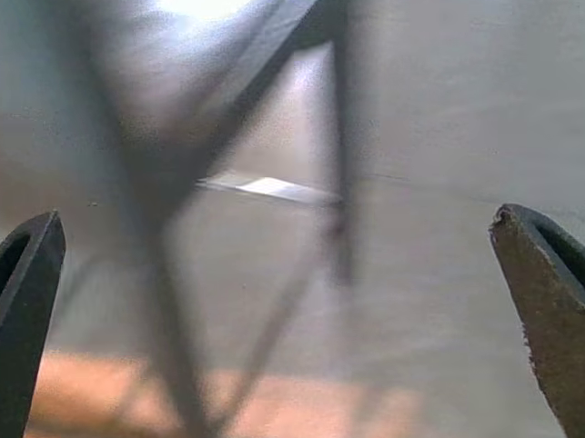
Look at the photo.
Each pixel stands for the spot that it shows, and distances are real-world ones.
point (370, 351) to point (545, 119) dist: 65 cm
distance from camera to point (370, 351): 89 cm
farther object (point (445, 121) | point (361, 218)): Point (445, 121)
d(point (445, 121), point (307, 177)): 32 cm
point (545, 119) camera range: 123 cm
depth to point (378, 172): 115 cm
depth of point (307, 177): 115 cm
depth reading for point (322, 237): 105 cm
